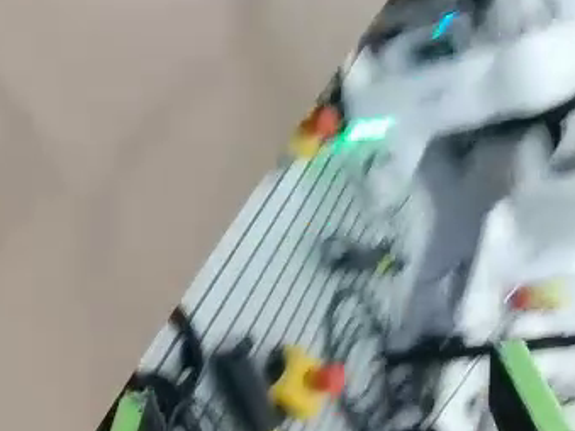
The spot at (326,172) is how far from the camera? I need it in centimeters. 105.2 cm
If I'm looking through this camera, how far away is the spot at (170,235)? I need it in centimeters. 58.8 cm
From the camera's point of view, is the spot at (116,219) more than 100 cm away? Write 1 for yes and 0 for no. 0
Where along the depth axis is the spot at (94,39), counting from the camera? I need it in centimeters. 52.6 cm
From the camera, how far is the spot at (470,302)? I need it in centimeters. 118.9 cm
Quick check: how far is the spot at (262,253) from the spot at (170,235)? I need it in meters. 0.344 m
